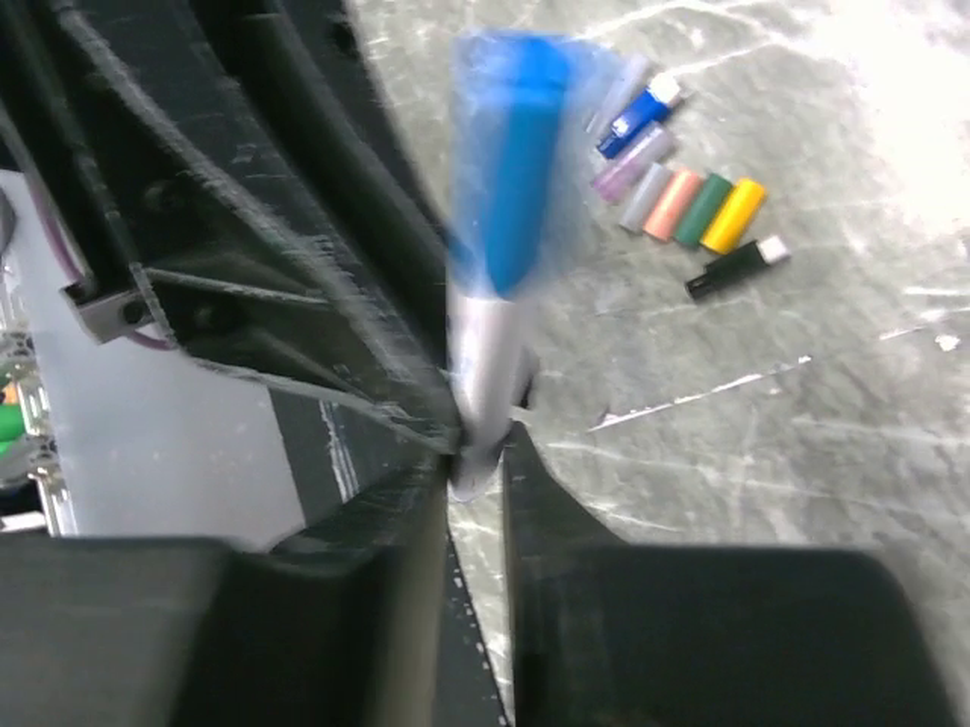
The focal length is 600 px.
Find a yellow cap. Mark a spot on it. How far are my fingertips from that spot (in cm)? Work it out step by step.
Where the fingertips would meet: at (474, 434), depth ≈ 14.9 cm
Yellow cap: at (746, 197), depth ≈ 23.9 cm
Forward = object depth − fingertip depth = 23.9 − 14.9 = 9.0 cm
Right of the fingertips ≈ 10.6 cm
Down from the fingertips ≈ -8.4 cm
Distance = √(forward² + right² + down²) = √(9.0² + 10.6² + (-8.4)²) = 16.2 cm
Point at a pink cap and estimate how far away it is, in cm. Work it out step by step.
Pixel: (672, 205)
Edges: (653, 235), (692, 172)
Apparent size = √((692 − 653)² + (235 − 172)²) = 74 px
True size ≈ 3.0 cm
Depth = focal length × true size ÷ apparent size = 600 × 3.0 ÷ 74 = 24.3 cm
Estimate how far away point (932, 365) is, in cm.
21.6
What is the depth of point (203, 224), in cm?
13.2
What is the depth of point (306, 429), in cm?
40.3
